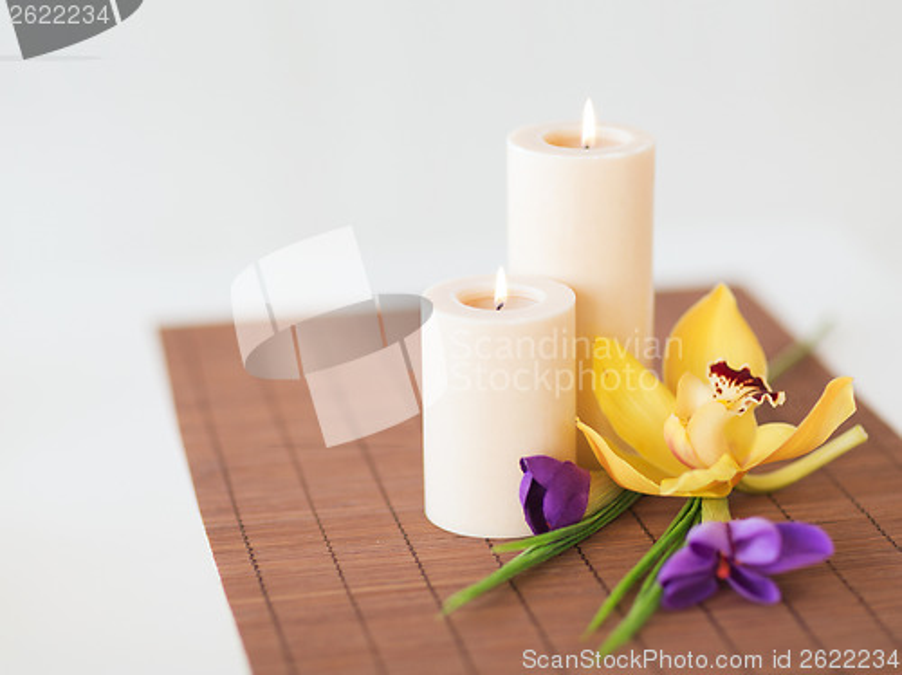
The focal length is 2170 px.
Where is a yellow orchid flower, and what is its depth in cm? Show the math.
Location: (700, 408)
Edge pixels: (578, 423), (852, 394)
Size in pixels = √((852 − 578)² + (423 − 394)²) = 276 px
Real size ≈ 11.8 cm
Distance from the camera = focal length × real size / size in pixels = 2170 × 11.8 / 276 = 92.8 cm
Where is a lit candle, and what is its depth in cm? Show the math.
Location: (587, 231)
Edge pixels: (565, 123), (587, 459)
Size in pixels = √((587 − 565)² + (459 − 123)²) = 337 px
Real size ≈ 14.5 cm
Distance from the camera = focal length × real size / size in pixels = 2170 × 14.5 / 337 = 93.4 cm
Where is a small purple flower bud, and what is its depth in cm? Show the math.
Location: (552, 493)
Edge pixels: (543, 455), (560, 526)
Size in pixels = √((560 − 543)² + (526 − 455)²) = 73 px
Real size ≈ 3.0 cm
Distance from the camera = focal length × real size / size in pixels = 2170 × 3.0 / 73 = 89.2 cm
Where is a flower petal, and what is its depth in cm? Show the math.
Location: (634, 403)
Edge pixels: (599, 338), (671, 473)
Size in pixels = √((671 − 599)² + (473 − 338)²) = 153 px
Real size ≈ 6.6 cm
Distance from the camera = focal length × real size / size in pixels = 2170 × 6.6 / 153 = 93.6 cm
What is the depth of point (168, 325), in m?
1.170
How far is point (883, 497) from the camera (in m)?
0.954
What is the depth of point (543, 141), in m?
0.948
